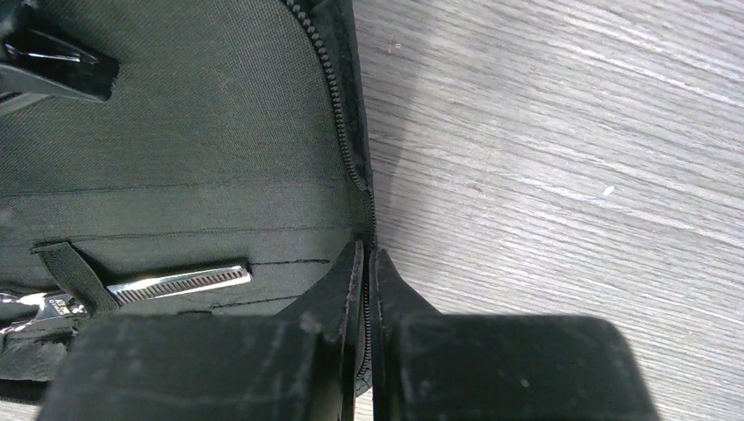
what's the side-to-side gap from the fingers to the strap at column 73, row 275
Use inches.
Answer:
4.8in to the left
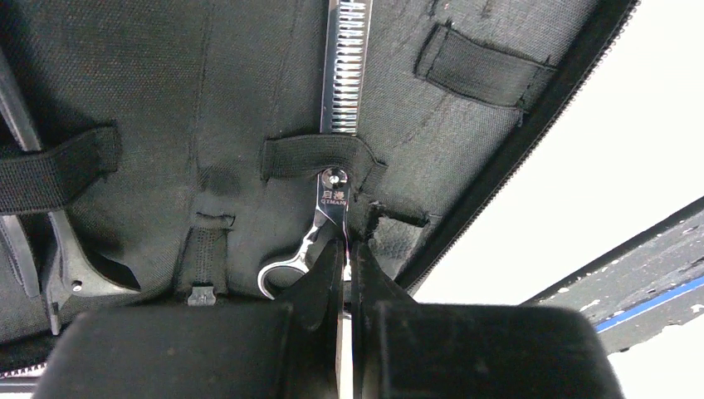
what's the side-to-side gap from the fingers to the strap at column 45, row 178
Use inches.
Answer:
3.2in to the left
